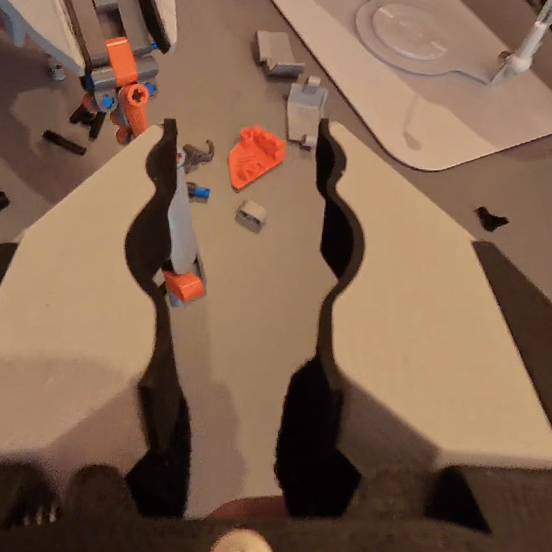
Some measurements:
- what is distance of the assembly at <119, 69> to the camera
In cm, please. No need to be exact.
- 17 centimeters
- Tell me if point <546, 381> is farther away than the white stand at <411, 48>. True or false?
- false
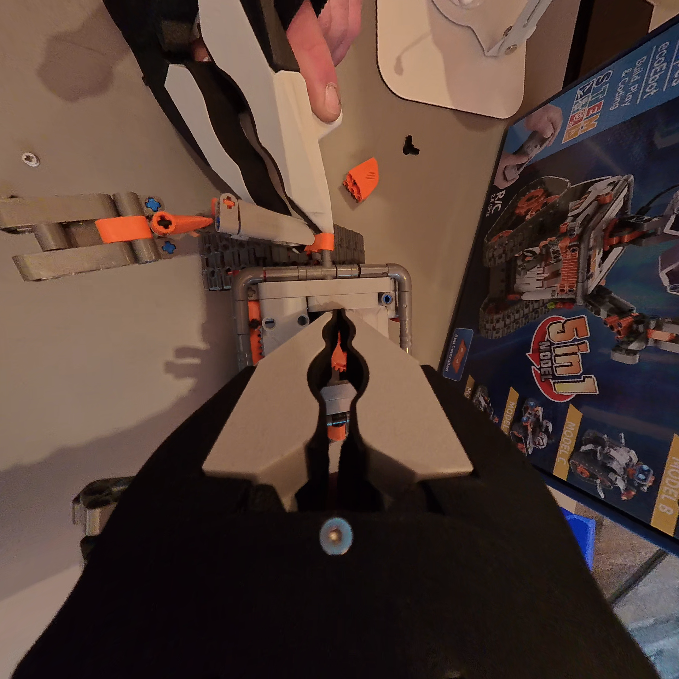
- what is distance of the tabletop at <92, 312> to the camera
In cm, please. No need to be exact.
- 21 centimeters
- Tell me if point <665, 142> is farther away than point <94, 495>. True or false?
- true
